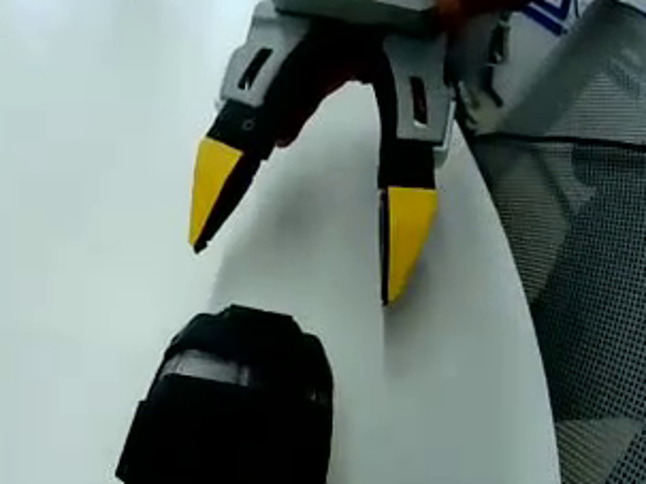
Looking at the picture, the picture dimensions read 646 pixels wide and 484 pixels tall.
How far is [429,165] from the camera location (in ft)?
0.670

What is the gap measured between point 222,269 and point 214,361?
0.140m

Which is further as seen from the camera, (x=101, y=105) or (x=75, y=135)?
(x=101, y=105)

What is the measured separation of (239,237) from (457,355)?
0.133 meters

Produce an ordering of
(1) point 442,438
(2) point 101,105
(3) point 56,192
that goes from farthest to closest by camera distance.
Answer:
(2) point 101,105, (3) point 56,192, (1) point 442,438

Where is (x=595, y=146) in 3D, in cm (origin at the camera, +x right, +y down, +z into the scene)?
(20.9, -7.8, 29.3)

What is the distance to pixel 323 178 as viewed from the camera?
12.04 inches

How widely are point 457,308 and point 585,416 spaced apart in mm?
100

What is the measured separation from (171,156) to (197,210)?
11.3 cm

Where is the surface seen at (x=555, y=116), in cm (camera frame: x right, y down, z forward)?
(20.0, -11.0, 33.8)

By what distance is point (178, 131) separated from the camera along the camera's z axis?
0.319 m

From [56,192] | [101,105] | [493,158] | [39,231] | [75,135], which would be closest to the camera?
[39,231]

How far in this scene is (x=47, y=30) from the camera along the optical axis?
0.483 meters

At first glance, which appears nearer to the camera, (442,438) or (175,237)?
(442,438)

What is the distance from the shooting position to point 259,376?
9.1cm

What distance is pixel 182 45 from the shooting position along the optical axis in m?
0.463

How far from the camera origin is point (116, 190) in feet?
0.845

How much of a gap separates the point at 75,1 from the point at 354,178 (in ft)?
2.125

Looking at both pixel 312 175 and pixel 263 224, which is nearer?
pixel 263 224

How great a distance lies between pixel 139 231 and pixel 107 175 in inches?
2.39

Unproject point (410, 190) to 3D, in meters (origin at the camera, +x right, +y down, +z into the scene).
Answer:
(0.040, -0.023, 0.202)

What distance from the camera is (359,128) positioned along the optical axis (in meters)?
0.372

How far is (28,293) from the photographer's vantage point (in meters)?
0.190
